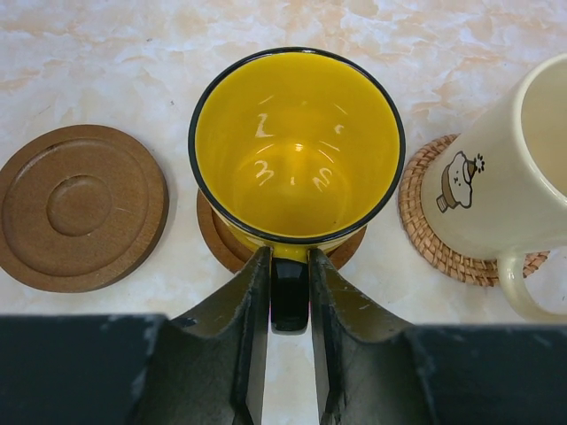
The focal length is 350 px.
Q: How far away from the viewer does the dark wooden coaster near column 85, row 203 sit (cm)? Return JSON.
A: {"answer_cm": 21.9}
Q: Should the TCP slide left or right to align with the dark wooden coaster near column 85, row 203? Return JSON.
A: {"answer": "left"}
